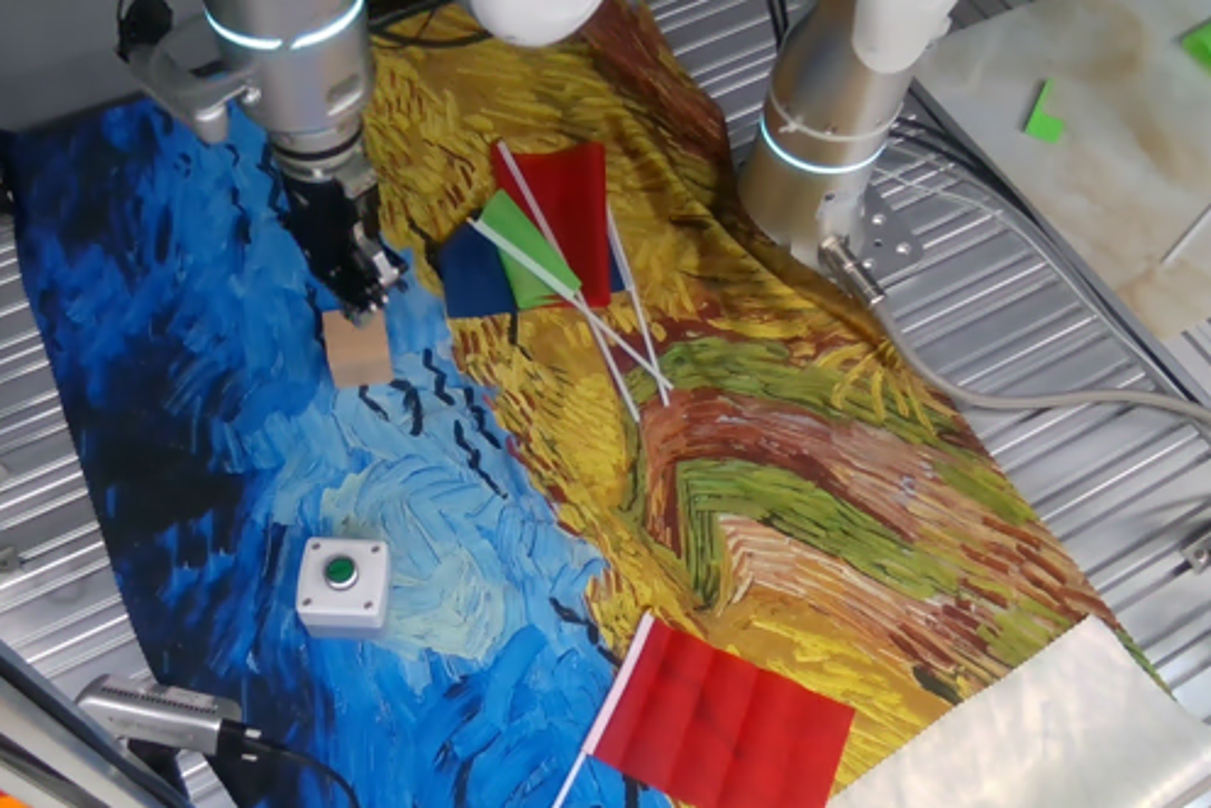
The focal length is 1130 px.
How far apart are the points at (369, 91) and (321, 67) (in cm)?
5.6
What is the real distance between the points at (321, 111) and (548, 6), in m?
0.18
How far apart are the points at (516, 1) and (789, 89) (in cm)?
48.1
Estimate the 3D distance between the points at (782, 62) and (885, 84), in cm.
10.0
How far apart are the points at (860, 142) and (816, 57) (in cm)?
10.6
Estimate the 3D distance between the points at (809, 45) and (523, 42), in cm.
42.8
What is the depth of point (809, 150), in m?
1.07
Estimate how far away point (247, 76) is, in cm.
72.2
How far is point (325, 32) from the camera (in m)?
0.70
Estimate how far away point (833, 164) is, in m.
1.08
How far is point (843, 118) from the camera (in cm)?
102.3
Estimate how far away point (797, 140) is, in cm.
106.8
